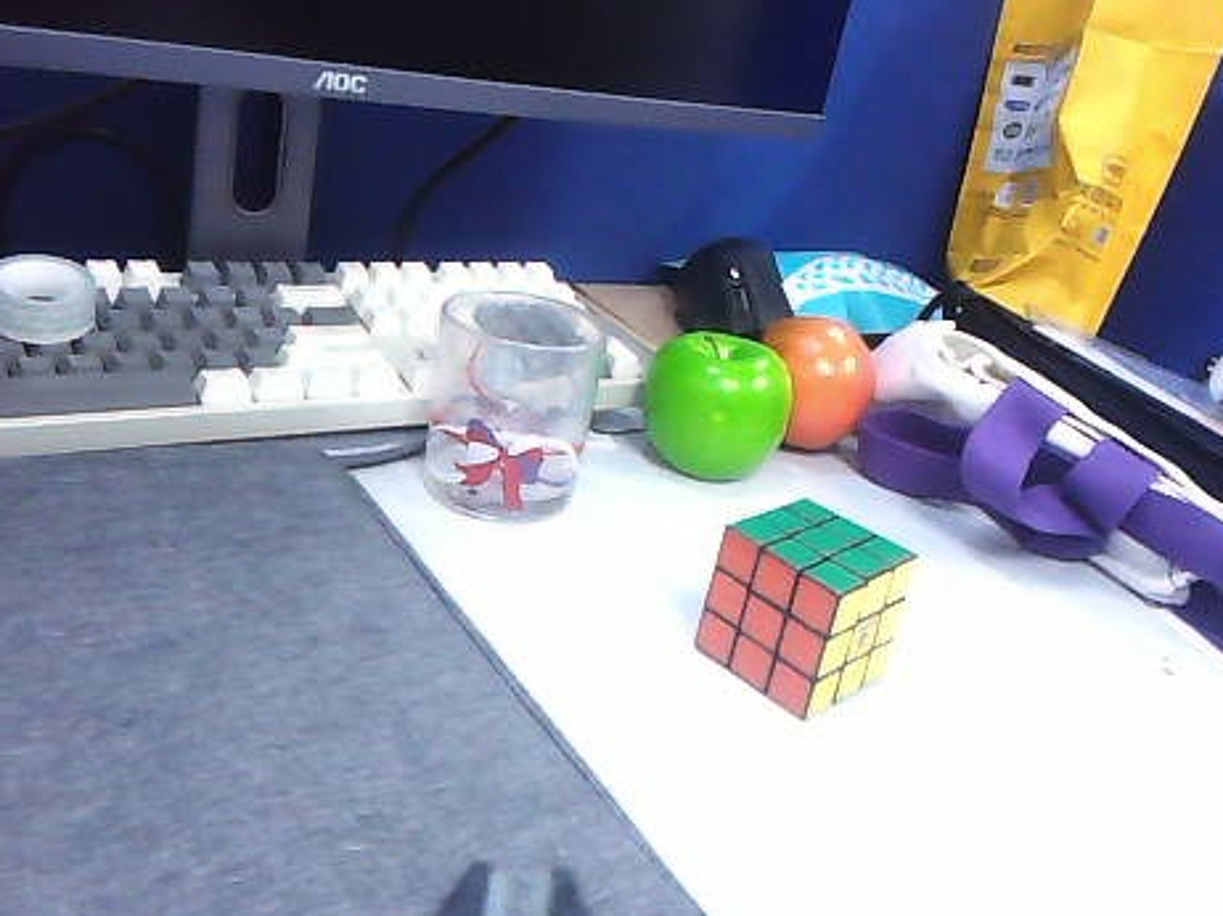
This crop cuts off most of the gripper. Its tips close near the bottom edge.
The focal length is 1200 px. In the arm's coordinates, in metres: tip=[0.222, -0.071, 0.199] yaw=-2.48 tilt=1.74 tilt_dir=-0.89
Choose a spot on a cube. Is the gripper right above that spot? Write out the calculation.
Cube: pixel (803, 607)
Going straight down, the gripper lands: below the picture
Offset right in the picture: about 0.090 m
Offset up in the picture: about 0.320 m
Picture right, in the arm's axes = (cos(yaw), sin(yaw)) = (cos(-2.48), sin(-2.48)) = (-0.789, -0.614)
Picture up, in the arm's axes = (-sin(yaw), cos(yaw)) = (0.614, -0.789)
Move = offset right * picture right + offset up * picture up = 0.090 * (-0.789, -0.614) + 0.320 * (0.614, -0.789) = (0.125, -0.308) m
Target = tip + move = (0.222, -0.071) + (0.125, -0.308) = (0.347, -0.379) m
Length of the move = sqrt(0.125^2 + (-0.308)^2) = 0.332 m
Lined up (within 0.02 m)? 0.332 >= 0.02, so no
